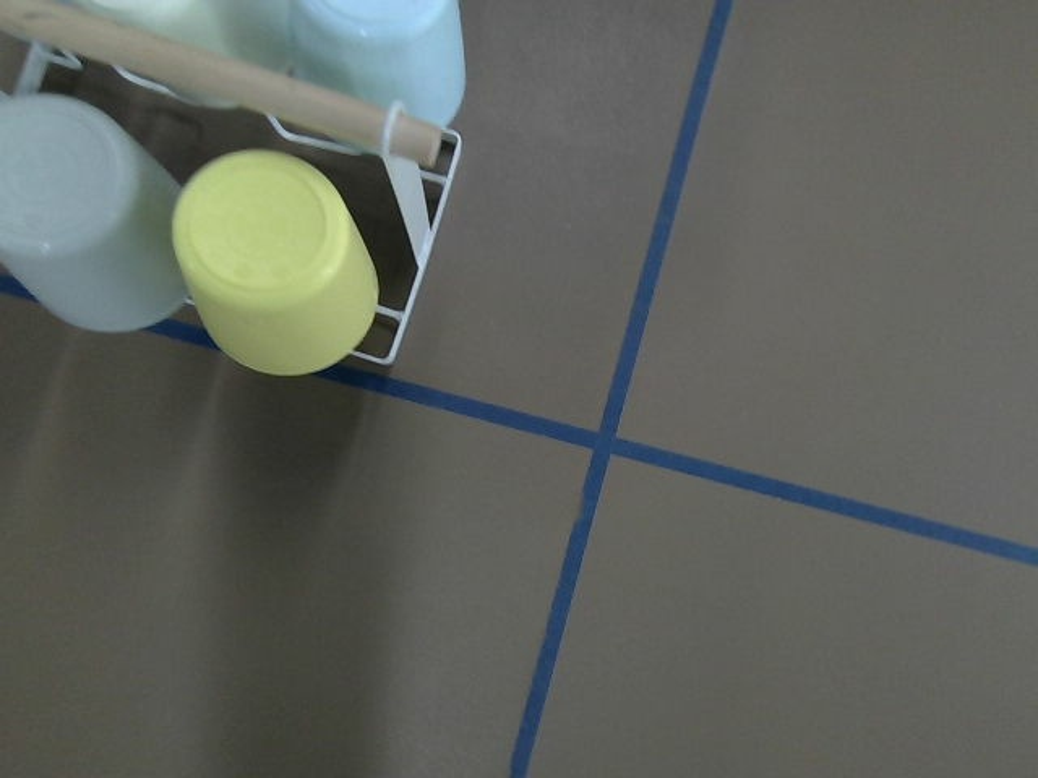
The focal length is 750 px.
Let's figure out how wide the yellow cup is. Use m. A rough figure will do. 0.06
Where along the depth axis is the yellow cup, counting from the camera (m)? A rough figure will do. 0.25
